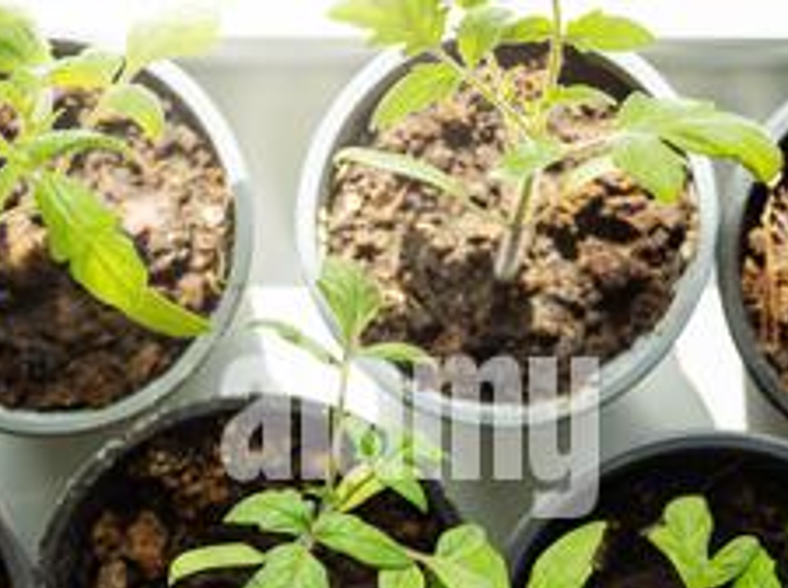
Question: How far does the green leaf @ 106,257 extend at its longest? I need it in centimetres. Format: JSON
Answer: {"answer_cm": 4.1}

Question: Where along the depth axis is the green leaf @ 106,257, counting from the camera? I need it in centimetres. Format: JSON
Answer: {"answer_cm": 47.2}

